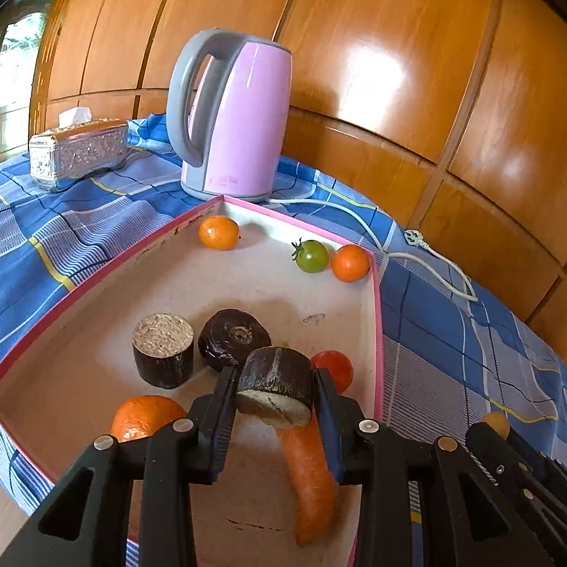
1. To tow the silver tissue box @ (75, 152) toward the nearer side edge of the picture, do you pull it left?
yes
2. To push the pink-rimmed tray @ (72, 300) off the farther of the photo's left and right edges, which side of it do I poke, left or right?
left
3. For someone facing the lens head-on, which arm, right or left, would have to reach across their body to touch the silver tissue box @ (75, 152)?
left
